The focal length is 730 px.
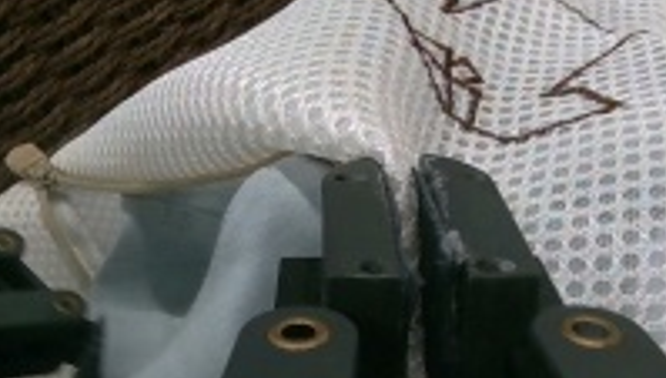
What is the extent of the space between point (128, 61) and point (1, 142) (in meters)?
0.056

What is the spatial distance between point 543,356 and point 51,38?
9.28 inches

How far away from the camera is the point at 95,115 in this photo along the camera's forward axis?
282 mm

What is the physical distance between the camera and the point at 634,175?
0.417ft

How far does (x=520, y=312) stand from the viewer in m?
0.079

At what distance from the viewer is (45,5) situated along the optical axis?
255 mm

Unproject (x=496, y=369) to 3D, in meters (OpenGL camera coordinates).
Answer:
(0.018, -0.020, -0.080)

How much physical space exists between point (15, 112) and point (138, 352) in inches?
5.47

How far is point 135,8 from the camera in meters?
0.279

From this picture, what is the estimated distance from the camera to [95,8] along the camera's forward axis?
268mm

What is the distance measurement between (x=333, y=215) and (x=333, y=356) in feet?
0.088

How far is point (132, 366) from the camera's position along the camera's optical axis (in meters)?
0.158

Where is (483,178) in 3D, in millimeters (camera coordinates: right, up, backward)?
(22, 1, -106)

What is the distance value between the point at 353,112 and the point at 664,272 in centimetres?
6.2

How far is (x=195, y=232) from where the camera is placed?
0.164 metres

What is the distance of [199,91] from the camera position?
164mm

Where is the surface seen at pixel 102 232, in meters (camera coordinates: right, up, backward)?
(-0.057, -0.011, -0.183)
